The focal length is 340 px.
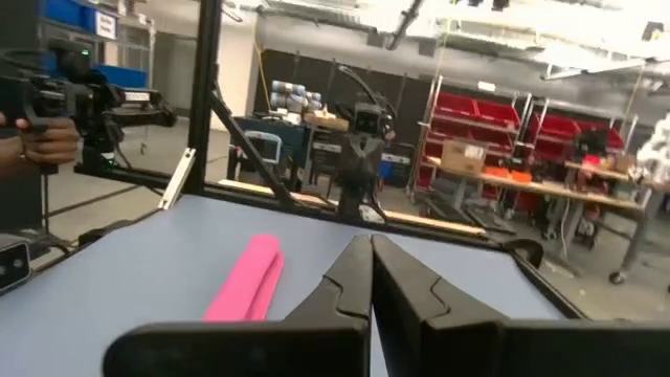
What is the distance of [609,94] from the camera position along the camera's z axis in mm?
3578

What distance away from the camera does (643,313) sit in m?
2.37

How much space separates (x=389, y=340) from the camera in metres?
0.08

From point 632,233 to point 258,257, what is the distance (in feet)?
12.89

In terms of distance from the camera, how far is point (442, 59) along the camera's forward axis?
3699 millimetres

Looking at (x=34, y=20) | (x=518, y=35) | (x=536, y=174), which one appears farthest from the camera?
(x=518, y=35)

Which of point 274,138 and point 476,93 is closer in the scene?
point 274,138

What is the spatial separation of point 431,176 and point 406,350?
3493mm

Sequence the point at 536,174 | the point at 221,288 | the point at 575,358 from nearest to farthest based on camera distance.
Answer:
the point at 575,358 → the point at 221,288 → the point at 536,174

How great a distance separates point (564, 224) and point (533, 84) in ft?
5.12

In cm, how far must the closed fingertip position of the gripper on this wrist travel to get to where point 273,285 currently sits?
37.1

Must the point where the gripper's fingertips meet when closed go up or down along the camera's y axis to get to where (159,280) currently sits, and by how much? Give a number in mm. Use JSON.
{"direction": "down", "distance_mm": 96}

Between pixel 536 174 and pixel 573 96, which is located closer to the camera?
pixel 536 174

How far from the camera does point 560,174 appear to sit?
3134 millimetres

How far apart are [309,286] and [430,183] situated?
10.153ft

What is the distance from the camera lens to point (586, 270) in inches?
114.49

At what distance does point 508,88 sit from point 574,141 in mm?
872

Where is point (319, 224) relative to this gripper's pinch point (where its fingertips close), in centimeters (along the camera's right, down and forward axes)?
(-4.4, 5.3, 59.4)

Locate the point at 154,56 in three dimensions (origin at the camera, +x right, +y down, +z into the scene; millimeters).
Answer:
(-1913, -1408, 3562)

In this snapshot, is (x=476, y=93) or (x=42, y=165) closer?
(x=42, y=165)

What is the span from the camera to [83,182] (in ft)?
8.31

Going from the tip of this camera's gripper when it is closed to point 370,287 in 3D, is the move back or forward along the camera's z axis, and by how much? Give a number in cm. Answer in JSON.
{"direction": "back", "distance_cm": 3.6}

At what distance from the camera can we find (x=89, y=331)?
332 mm

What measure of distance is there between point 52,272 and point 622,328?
1.728 ft

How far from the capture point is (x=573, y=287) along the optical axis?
100.55 inches

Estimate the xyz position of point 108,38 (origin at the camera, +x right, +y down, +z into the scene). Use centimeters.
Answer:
(-172.8, -114.9, 256.0)

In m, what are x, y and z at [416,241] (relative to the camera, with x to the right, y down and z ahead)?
(0.166, 0.107, 0.712)
